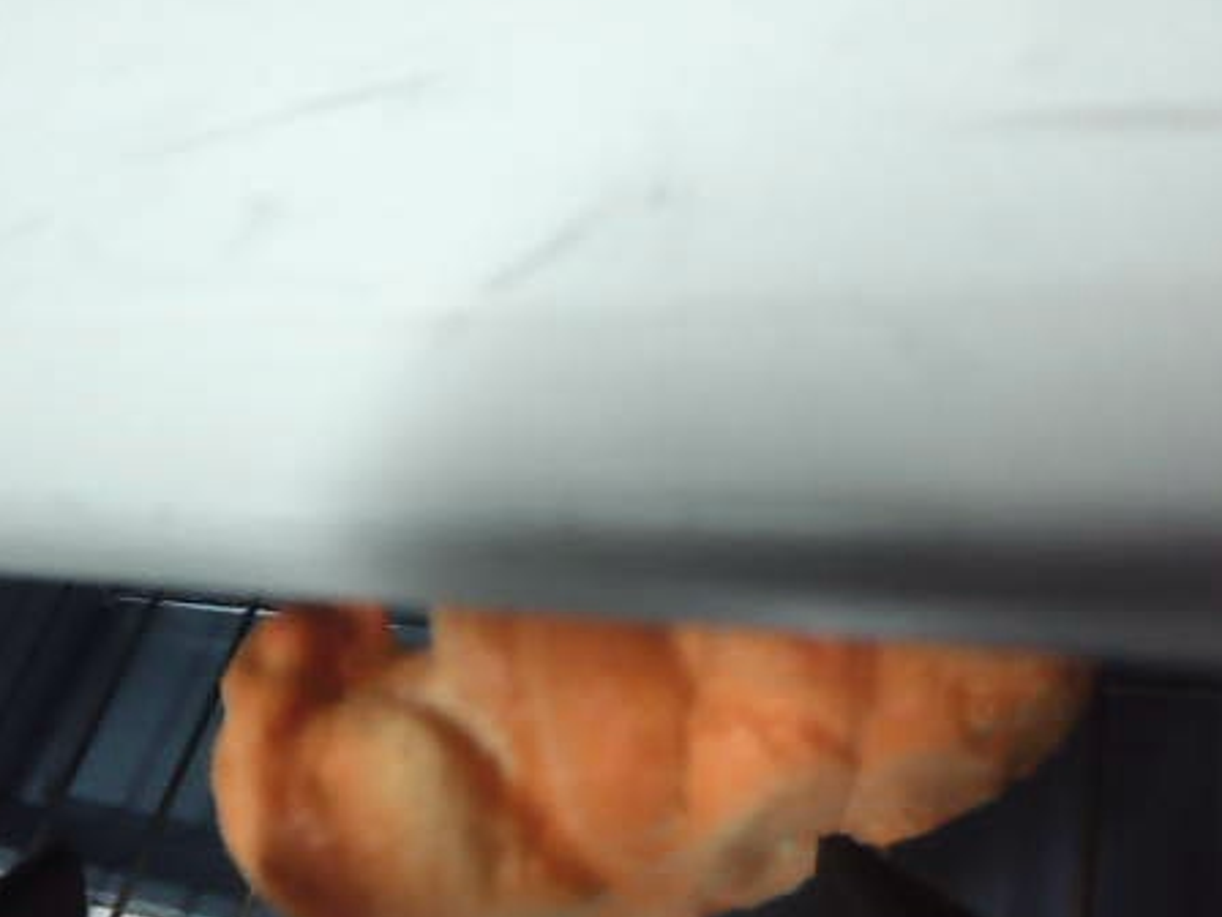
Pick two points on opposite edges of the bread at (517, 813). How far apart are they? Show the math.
True size ≈ 8.4 cm
Opposite edges: (213, 795), (910, 838)
Apparent size = sqrt((910 - 213)^2 + (838 - 795)^2) = 698 px
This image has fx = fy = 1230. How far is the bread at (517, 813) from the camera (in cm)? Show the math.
Distance = focal length * true size / apparent size = 1230 * 8.4 / 698 = 14.8 cm
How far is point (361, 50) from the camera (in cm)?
7.5
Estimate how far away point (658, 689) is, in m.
0.14
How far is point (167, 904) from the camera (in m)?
0.24
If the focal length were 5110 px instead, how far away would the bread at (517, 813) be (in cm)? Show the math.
Distance = focal length * true size / apparent size = 5110 * 8.4 / 698 = 61.5 cm
